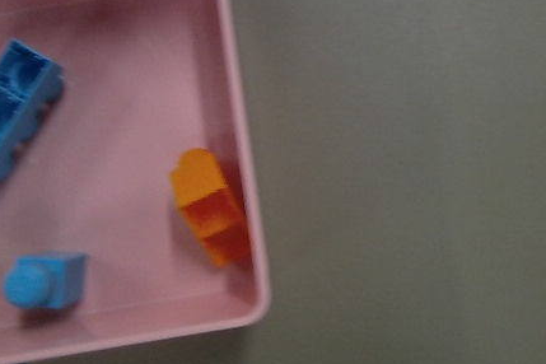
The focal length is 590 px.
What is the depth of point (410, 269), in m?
0.407
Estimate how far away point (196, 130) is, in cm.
41.2
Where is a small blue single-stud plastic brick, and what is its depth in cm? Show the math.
Location: (43, 279)
Edge pixels: (45, 252), (45, 307)
Size in the image = 307 - 252 = 55 px
Actual size ~ 3.5 cm
Depth = focal length * actual size / size in the image = 590 * 3.5 / 55 = 37.5 cm
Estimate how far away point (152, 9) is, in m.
0.417
